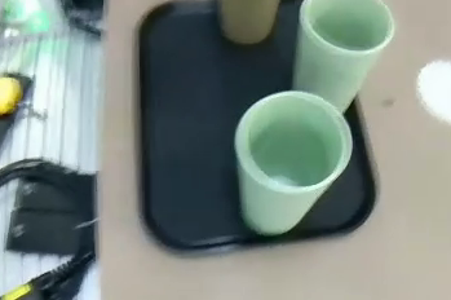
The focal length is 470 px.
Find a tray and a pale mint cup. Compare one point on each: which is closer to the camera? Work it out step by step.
Tray: at (199, 80), depth ≈ 54.7 cm
Pale mint cup: at (346, 23), depth ≈ 46.2 cm
Comparison: 46.2 < 54.7
Closer to the camera: pale mint cup
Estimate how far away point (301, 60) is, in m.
0.454
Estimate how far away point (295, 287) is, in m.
0.488
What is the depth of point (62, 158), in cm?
64.9
